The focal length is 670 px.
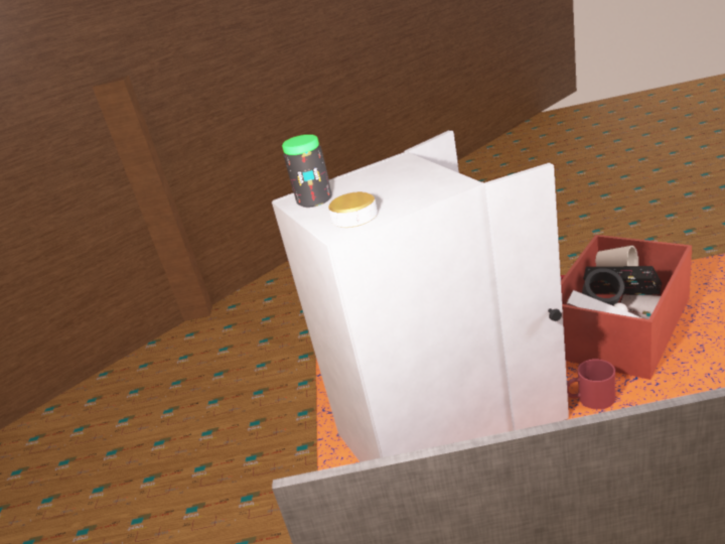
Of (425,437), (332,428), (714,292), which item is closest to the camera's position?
(425,437)

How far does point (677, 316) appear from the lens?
5.763 ft

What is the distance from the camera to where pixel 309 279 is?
133.1 cm

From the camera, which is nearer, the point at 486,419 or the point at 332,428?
the point at 486,419

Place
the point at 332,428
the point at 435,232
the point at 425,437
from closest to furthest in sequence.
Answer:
the point at 435,232 < the point at 425,437 < the point at 332,428

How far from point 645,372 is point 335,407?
0.75 metres

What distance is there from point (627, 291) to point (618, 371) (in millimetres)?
246

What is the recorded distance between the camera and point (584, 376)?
63.10 inches

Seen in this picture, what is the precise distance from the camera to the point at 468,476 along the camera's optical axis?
1.15 metres

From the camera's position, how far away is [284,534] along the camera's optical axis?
2.51m

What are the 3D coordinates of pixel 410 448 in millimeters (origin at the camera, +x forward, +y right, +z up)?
(1394, 100, -369)

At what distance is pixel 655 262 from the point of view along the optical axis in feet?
6.08

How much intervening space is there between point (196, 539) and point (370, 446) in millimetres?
1478

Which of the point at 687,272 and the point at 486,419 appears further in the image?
the point at 687,272

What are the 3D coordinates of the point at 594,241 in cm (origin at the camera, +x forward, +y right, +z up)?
(190.3, 66.4, 8.8)

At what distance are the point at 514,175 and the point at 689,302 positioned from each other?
90.7 centimetres

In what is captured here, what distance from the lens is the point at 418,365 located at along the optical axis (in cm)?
132.0

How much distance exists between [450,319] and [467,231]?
0.18 metres

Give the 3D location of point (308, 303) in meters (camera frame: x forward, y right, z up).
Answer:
(1.417, -0.114, -0.067)

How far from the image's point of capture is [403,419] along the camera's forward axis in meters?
1.35

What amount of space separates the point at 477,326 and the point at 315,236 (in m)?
0.40

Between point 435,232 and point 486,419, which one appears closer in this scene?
point 435,232

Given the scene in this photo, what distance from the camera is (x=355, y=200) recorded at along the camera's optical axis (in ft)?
3.91
